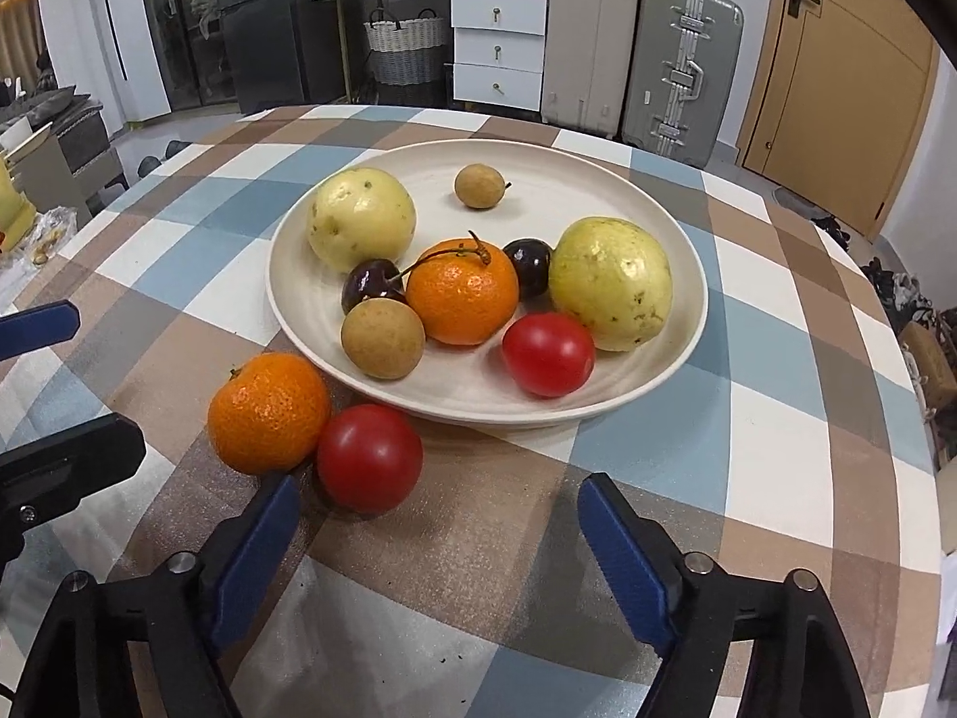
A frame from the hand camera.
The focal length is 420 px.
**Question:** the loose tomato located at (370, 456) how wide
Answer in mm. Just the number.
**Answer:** 34

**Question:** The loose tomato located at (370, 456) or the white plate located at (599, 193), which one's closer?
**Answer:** loose tomato

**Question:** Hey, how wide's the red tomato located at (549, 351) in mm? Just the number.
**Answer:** 34

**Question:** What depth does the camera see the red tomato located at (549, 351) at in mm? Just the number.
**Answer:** 143

